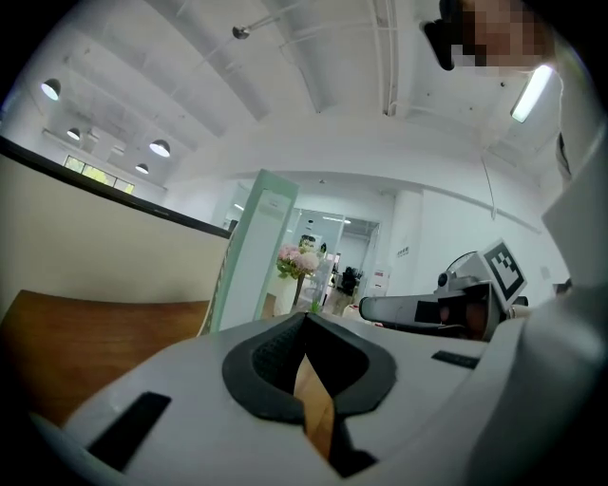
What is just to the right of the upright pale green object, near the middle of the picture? Pink flowers in a vase
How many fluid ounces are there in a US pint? There are 16 US fluid ounces in one US pint.
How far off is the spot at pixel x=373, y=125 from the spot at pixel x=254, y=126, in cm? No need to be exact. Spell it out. two hundred fifty-three centimetres
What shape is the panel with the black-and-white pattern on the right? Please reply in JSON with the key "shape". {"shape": "square"}
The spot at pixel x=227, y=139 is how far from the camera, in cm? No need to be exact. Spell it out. two hundred ninety-one centimetres
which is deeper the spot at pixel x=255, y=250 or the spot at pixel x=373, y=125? the spot at pixel x=373, y=125
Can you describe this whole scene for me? This is a wide-angle view from a gripper inside a bright, white-walled room with a high ceiling and hanging lamps. Beyond the gripper's dark jaws are a wooden surface, an upright pale green and white object, and some flowers, with another robotic-looking device to the right. Glass panels and another room can be seen in the background.
